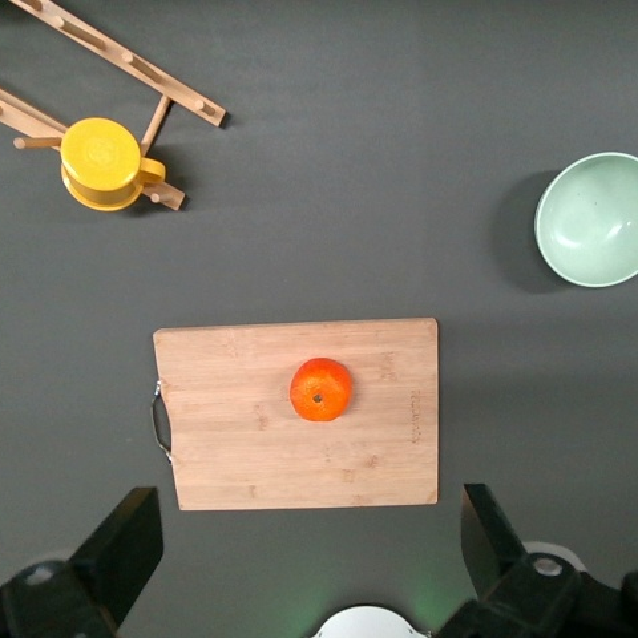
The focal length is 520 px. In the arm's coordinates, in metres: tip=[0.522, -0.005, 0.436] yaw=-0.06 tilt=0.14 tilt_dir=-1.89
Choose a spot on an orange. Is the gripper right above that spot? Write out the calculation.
Orange: at (322, 386)
Spot straight below the gripper: (350, 292)
Error right in the picture ≈ -0.030 m
Error up in the picture ≈ -0.090 m
Picture right, in the arm's axes = (cos(yaw), sin(yaw)) = (cos(-0.06), sin(-0.06)) = (0.998, -0.060)
Picture up, in the arm's axes = (-sin(yaw), cos(yaw)) = (0.060, 0.998)
Move = error right * picture right + error up * picture up = -0.030 * (0.998, -0.060) + (-0.090) * (0.060, 0.998) = (-0.035, -0.088) m
Target = tip + move = (0.522, -0.005) + (-0.035, -0.088) = (0.487, -0.093) m
Distance to move = sqrt((-0.035)^2 + (-0.088)^2) = 0.095 m
Lined up (within 0.02 m)? 0.095 >= 0.02, so no
